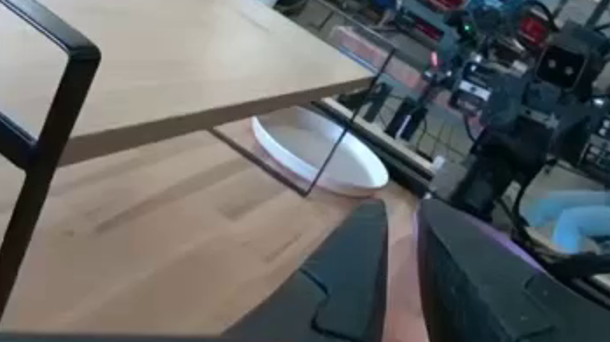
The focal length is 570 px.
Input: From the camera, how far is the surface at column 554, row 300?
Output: approx. 65 mm
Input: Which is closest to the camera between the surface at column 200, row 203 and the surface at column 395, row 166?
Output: the surface at column 200, row 203
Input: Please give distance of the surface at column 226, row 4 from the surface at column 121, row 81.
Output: approx. 253 mm
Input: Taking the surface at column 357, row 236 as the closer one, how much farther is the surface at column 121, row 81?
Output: approx. 155 mm
